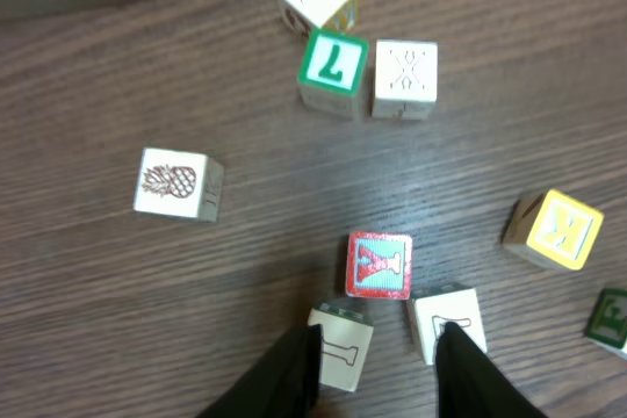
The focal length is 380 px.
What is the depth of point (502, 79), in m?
0.219
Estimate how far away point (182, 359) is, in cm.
19.6
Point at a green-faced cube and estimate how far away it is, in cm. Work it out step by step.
Pixel: (334, 62)
Opposite edges: (326, 110), (344, 34)
Span in pixels = √((344 − 326)² + (110 − 34)²) = 78 px
Real span ≈ 3.9 cm
Depth = focal length × real span ÷ span in pixels = 380 × 3.9 ÷ 78 = 19.0 cm
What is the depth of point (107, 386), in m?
0.193
